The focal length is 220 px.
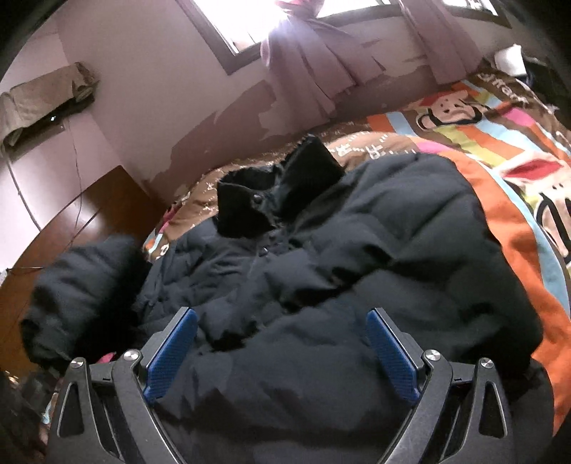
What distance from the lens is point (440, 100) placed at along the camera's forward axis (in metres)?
0.52

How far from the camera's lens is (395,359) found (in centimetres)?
7.5

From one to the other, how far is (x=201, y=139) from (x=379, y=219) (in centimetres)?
108.9

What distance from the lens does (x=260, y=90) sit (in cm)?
79.2

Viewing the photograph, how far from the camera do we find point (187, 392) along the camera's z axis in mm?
140

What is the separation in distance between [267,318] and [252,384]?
0.232 ft

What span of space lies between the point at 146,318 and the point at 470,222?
427 millimetres

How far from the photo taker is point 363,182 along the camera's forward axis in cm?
23.9

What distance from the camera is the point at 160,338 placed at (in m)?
0.08

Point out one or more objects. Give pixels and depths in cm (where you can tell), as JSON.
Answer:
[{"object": "wooden headboard", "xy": [71, 221]}, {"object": "colourful cartoon-print cover", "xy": [499, 142]}, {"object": "black padded jacket", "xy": [374, 256], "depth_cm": 15.6}]

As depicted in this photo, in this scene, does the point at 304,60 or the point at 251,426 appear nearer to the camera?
the point at 251,426

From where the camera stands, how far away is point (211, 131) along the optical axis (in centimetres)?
94.8

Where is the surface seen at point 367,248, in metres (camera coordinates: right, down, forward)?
(0.066, 0.000, 0.162)

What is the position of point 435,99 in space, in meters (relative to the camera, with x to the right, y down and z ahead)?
(0.592, -0.580, 0.541)

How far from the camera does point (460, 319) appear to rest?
3.33 inches

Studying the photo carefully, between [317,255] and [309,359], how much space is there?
0.324 ft

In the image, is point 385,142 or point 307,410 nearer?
point 307,410

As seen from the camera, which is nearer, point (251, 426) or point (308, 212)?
point (251, 426)
